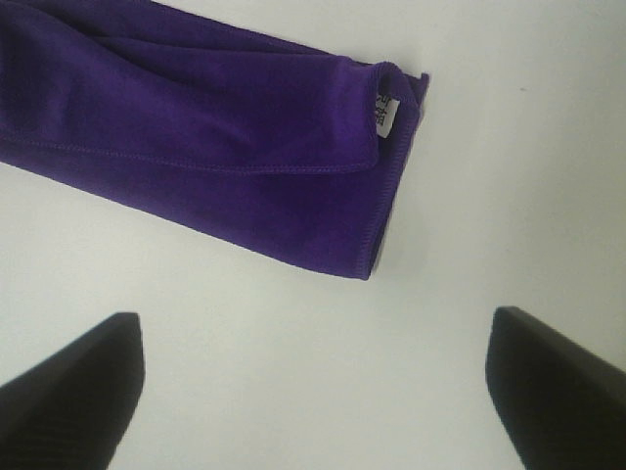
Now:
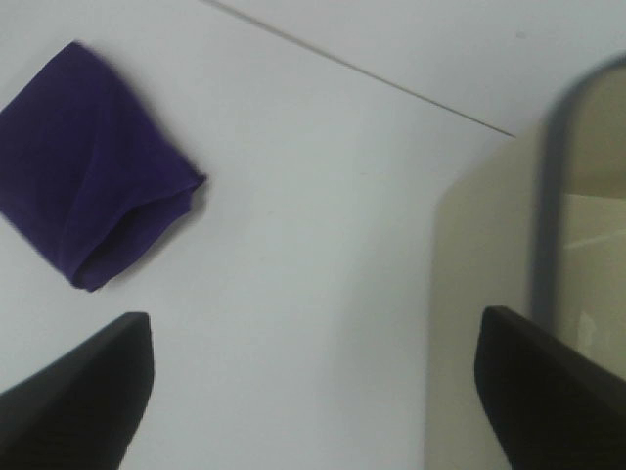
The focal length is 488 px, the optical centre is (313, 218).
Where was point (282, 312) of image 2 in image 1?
[423, 290]
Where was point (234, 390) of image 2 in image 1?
[363, 388]
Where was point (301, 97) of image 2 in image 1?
out of view
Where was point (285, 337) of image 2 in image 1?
[428, 323]
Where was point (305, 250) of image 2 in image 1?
[455, 201]
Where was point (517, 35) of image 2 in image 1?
out of view
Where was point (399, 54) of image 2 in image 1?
out of view
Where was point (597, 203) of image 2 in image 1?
out of view
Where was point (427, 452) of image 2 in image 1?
out of view
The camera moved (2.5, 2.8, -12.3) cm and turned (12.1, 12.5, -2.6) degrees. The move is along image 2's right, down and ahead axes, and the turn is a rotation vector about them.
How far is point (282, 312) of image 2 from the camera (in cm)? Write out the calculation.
Match in image 1: (423, 290)
Lens distortion: small
Corrected for the turn = (423, 290) rotated by (-12.1, -12.5, 2.6) degrees = (312, 400)
Shift in y = 400 − 312 = 88 px
Pixels from centre = 400 − 218 = 182 px
Depth = (focal length × move down − pixels from centre × move ahead) ÷ shift = (488 × 2.8 − 182 × (-12.3)) ÷ 88 = (1366.4 − (-2238.6)) ÷ 88 = 3605 ÷ 88 = 41.0 cm
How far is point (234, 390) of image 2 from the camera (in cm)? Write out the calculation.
Match in image 1: (363, 388)
Lens distortion: small
Corrected for the turn = (363, 388) rotated by (-12.1, -12.5, 2.6) degrees = (244, 516)
Shift in y = 516 − 390 = 126 px
Pixels from centre = 516 − 218 = 298 px
Depth = (focal length × move down − pixels from centre × move ahead) ÷ shift = (488 × 2.8 − 298 × (-12.3)) ÷ 126 = (1366.4 − (-3665.4)) ÷ 126 = 5031.8 ÷ 126 = 39.9 cm
